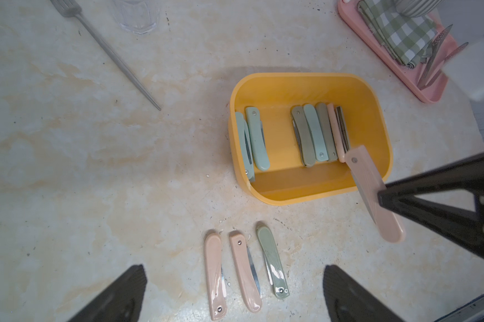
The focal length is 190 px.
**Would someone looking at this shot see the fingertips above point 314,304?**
Yes.

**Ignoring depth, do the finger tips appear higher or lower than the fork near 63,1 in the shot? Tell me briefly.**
In the shot, the finger tips appear lower than the fork near 63,1.

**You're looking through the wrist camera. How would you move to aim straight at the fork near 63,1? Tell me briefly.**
22.6 cm left and 15.6 cm up.

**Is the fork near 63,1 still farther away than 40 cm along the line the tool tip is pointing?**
no

